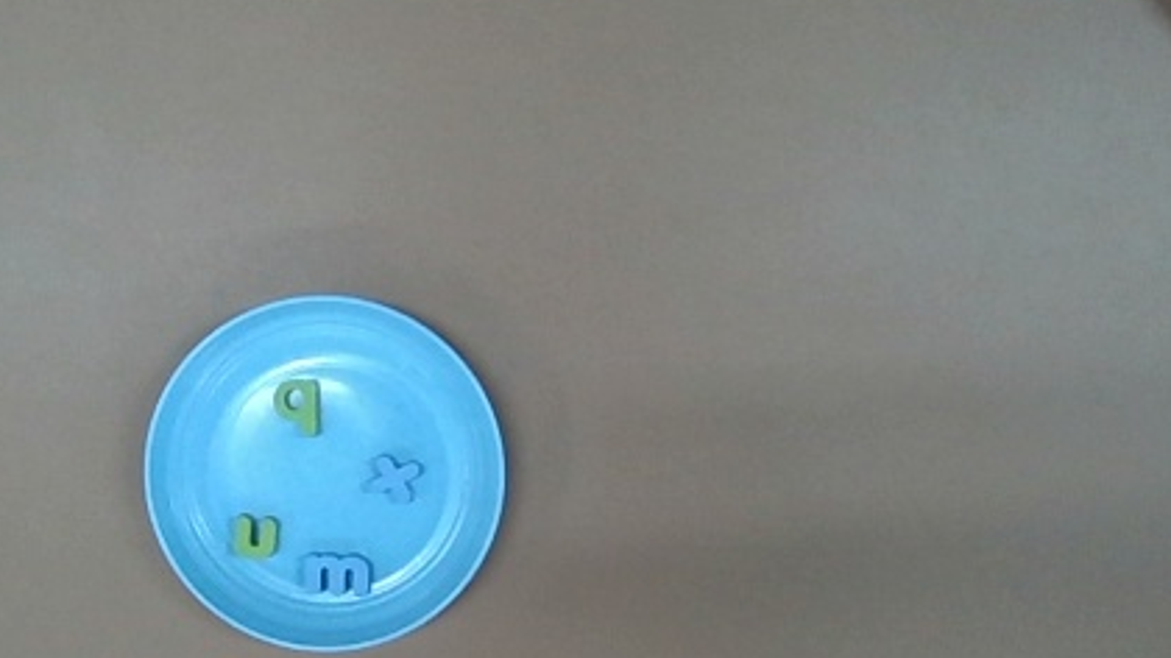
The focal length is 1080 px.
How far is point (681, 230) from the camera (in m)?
0.607
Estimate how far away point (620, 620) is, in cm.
63.6
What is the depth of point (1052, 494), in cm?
62.7
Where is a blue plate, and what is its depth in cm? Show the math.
Position in the image: (324, 441)
Edges: (146, 473), (503, 473)
Size in pixels = 503 - 146 = 357 px
True size ~ 19.9 cm
Distance from the camera = focal length * true size / size in pixels = 1080 * 19.9 / 357 = 60.2 cm
